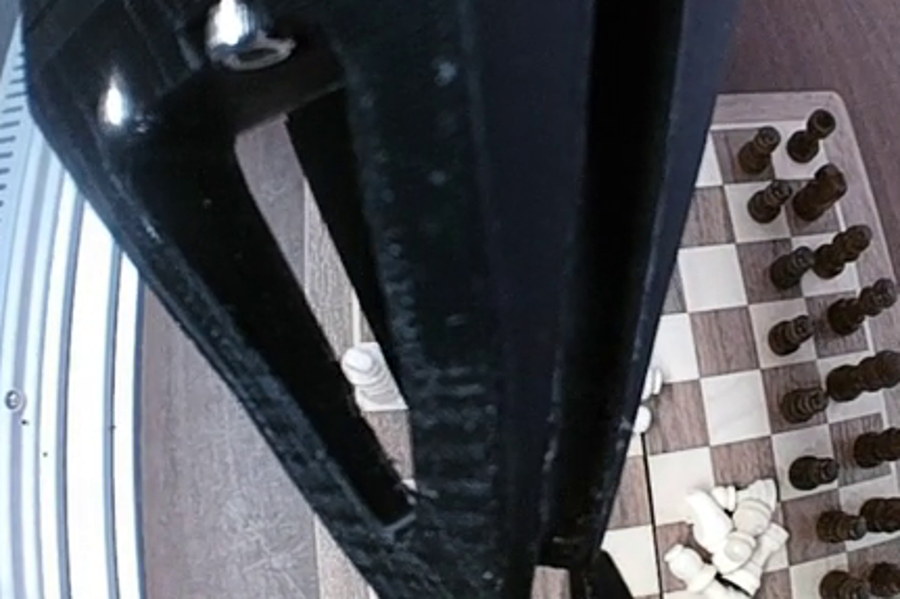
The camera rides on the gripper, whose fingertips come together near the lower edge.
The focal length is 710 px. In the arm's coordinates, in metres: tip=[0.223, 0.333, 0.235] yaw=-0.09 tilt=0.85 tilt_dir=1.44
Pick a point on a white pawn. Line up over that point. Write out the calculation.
White pawn: pixel (771, 543)
Where the gripper would land: (516, 584)
Offset right in the picture ≈ 0.114 m
Offset up in the picture ≈ -0.009 m, ignoring height (the point only appears above the landing spot because of the viewpoint)
Picture right, in the arm's axes = (cos(yaw), sin(yaw)) = (cos(-0.09), sin(-0.09)) = (0.996, -0.090)
Picture up, in the arm's axes = (-sin(yaw), cos(yaw)) = (0.090, 0.996)
Move = offset right · picture right + offset up · picture up = 0.114 · (0.996, -0.090) + (-0.009) · (0.090, 0.996) = (0.113, -0.019) m
Goal = tip + move = (0.223, 0.333) + (0.113, -0.019) = (0.336, 0.314) m
Distance to move = √(0.113² + (-0.019)²) = 0.115 m
Lined up to begin with (within 0.02 m)? 0.115 ≥ 0.02, so no
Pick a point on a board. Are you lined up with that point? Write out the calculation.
Board: pixel (719, 430)
Where the gripper would land: (516, 584)
Offset right in the picture ≈ 0.099 m
Offset up in the picture ≈ 0.043 m
Picture right, in the arm's axes = (cos(yaw), sin(yaw)) = (cos(-0.09), sin(-0.09)) = (0.996, -0.090)
Picture up, in the arm's axes = (-sin(yaw), cos(yaw)) = (0.090, 0.996)
Move = offset right · picture right + offset up · picture up = 0.099 · (0.996, -0.090) + 0.043 · (0.090, 0.996) = (0.102, 0.034) m
Goal = tip + move = (0.223, 0.333) + (0.102, 0.034) = (0.325, 0.367) m
Distance to move = √(0.102² + 0.034²) = 0.108 m
Lined up (within 0.02 m)? 0.108 ≥ 0.02, so no
